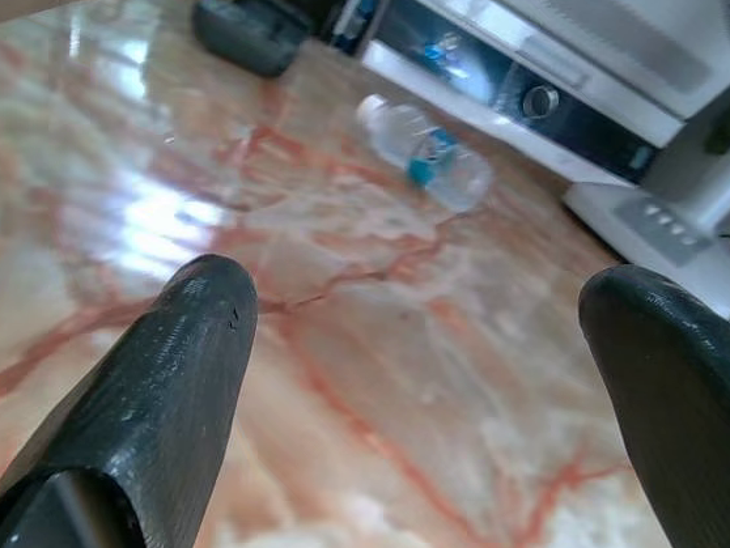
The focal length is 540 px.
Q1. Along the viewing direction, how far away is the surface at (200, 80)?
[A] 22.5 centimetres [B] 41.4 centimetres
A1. B

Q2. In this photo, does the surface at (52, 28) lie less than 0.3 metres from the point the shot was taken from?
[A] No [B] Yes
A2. A

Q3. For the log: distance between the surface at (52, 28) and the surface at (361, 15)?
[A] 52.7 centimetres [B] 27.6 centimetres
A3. A

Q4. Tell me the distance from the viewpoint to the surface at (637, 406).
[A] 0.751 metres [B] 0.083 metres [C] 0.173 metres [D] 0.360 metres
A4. B

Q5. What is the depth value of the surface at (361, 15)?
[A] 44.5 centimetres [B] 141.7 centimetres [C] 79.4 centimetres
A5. C

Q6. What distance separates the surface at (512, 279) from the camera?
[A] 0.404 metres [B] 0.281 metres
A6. A

